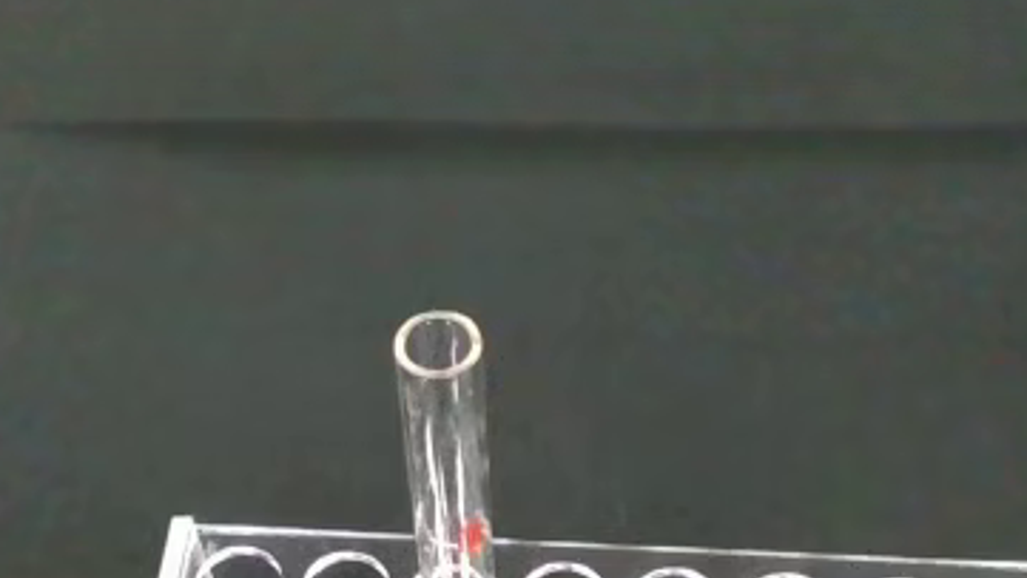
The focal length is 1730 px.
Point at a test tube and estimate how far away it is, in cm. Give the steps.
Position in the image: (442, 343)
Opposite edges: (413, 513), (487, 509)
Span in the image = √((487 − 413)² + (513 − 509)²) = 74 px
True span ≈ 1.5 cm
Distance from the camera = focal length × true span / span in the image = 1730 × 1.5 / 74 = 35.1 cm
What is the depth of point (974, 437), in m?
0.483
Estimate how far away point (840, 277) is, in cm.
51.9
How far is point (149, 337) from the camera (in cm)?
52.0
